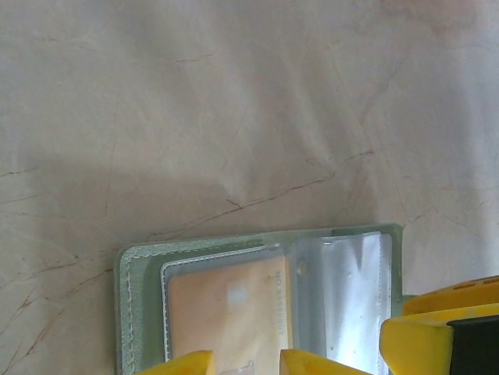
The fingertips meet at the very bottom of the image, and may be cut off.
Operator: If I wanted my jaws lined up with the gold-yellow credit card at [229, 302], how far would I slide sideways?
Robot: left by 0.6 cm
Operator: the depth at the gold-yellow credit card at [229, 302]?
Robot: 13.5 cm
